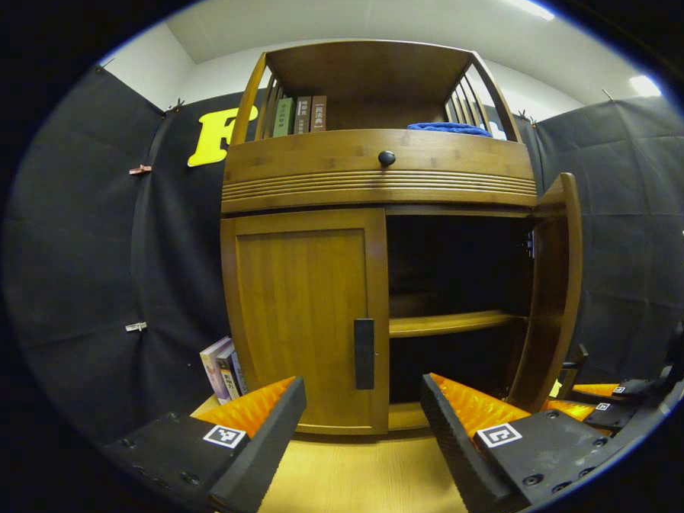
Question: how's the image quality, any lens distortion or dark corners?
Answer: Strong fisheye distortion with black corners, but the middle is reasonably clear.

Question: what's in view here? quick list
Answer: wooden cabinet, books, blue cloth, yellow letter F, gripper fingers, black curtains

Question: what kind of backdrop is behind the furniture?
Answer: Black fabric sheets hang around it, with a pale wall and ceiling above.

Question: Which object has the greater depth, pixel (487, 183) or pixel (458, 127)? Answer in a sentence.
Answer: As for pixel (487, 183) and pixel (458, 127), the farther away is pixel (458, 127).

